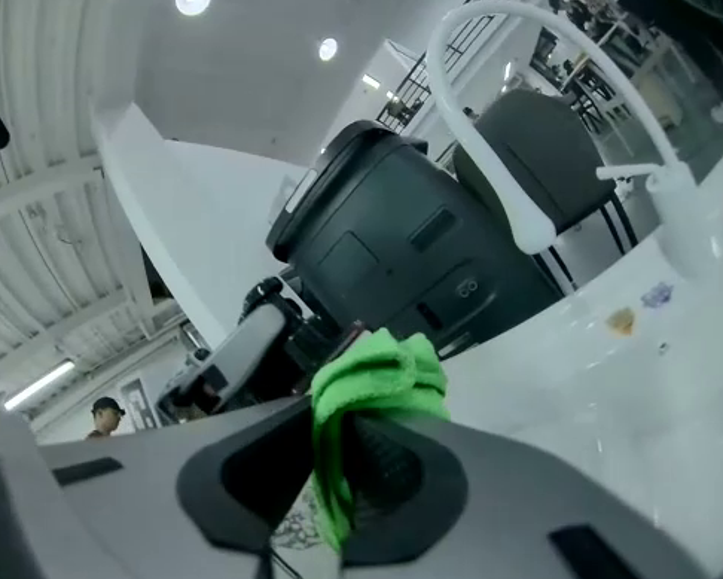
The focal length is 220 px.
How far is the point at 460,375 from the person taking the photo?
1.156 feet

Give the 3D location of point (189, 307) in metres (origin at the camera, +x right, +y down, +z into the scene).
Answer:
(-0.456, 0.048, 0.498)

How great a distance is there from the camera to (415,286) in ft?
1.830

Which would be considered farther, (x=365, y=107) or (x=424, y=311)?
(x=365, y=107)

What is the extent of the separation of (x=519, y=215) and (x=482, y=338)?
1.589 ft

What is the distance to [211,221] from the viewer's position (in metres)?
0.569

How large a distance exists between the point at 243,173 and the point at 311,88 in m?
3.372

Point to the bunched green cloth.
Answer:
(375, 368)

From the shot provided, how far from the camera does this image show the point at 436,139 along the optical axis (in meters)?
4.301

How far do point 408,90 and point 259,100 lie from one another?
10.240 feet

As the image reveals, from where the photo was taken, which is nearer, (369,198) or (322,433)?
(322,433)

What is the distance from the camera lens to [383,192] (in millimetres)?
521

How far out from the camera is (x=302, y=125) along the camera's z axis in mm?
4449

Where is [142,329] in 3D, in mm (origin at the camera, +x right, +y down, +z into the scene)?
(-2643, 498, 1966)

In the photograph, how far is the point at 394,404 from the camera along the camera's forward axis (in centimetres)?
8.8

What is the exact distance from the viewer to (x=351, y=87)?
14.020 ft

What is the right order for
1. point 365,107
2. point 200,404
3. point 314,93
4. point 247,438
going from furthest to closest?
1. point 365,107
2. point 314,93
3. point 200,404
4. point 247,438

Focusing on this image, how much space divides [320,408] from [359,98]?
20.367 feet
